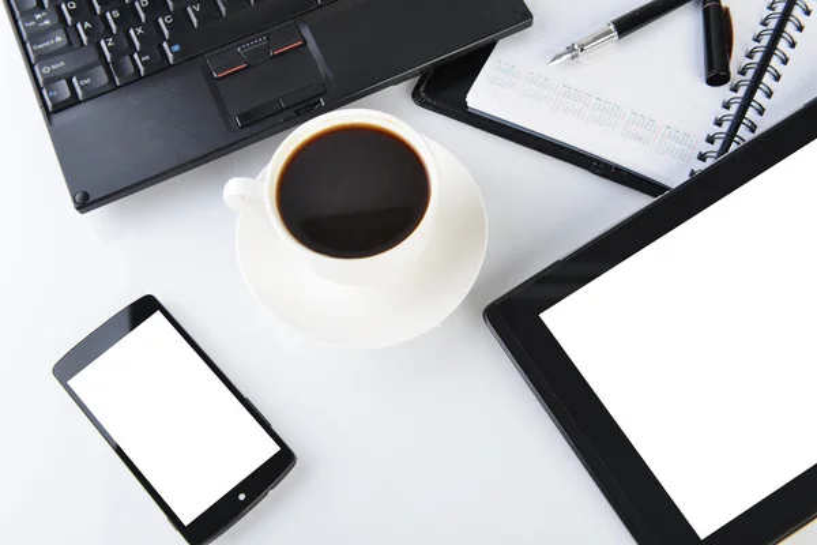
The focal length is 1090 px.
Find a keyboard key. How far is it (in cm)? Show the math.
Location: (67, 64)
Endpoints: (37, 76), (98, 52)
Apparent size = sqrt((98 - 37)**2 + (76 - 52)**2) = 66 px
Actual size ~ 3.8 cm
Distance from the camera = focal length * actual size / apparent size = 1090 * 3.8 / 66 = 62.8 cm
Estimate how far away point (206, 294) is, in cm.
64.7
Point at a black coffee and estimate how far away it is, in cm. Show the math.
Location: (353, 192)
Endpoints: (278, 203), (428, 180)
Apparent size = sqrt((428 - 278)**2 + (203 - 180)**2) = 152 px
Actual size ~ 7.9 cm
Distance from the camera = focal length * actual size / apparent size = 1090 * 7.9 / 152 = 56.7 cm
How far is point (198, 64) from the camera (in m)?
0.647
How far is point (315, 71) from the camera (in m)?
0.650
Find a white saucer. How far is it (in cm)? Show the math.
Location: (384, 300)
Endpoints: (259, 300), (485, 248)
Apparent size = sqrt((485 - 259)**2 + (300 - 248)**2) = 232 px
Actual size ~ 13.0 cm
Distance from the camera = focal length * actual size / apparent size = 1090 * 13.0 / 232 = 61.1 cm
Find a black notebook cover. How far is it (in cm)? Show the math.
Location: (456, 108)
Endpoints: (424, 75), (658, 195)
Apparent size = sqrt((658 - 424)**2 + (195 - 75)**2) = 263 px
Actual size ~ 16.1 cm
Distance from the camera = focal length * actual size / apparent size = 1090 * 16.1 / 263 = 66.7 cm
